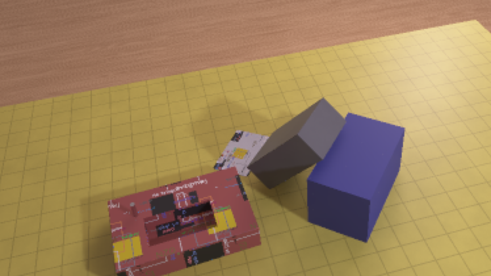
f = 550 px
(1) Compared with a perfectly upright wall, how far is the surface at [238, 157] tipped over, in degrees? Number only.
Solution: 90
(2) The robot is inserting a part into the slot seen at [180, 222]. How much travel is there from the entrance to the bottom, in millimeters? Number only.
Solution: 20
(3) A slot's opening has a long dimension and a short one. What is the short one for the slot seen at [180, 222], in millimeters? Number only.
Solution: 45
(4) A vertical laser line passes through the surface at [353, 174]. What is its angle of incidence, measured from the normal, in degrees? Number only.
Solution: 0
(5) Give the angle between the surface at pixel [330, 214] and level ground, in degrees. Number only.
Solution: 90
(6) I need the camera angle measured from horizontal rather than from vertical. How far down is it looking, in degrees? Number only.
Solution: 42
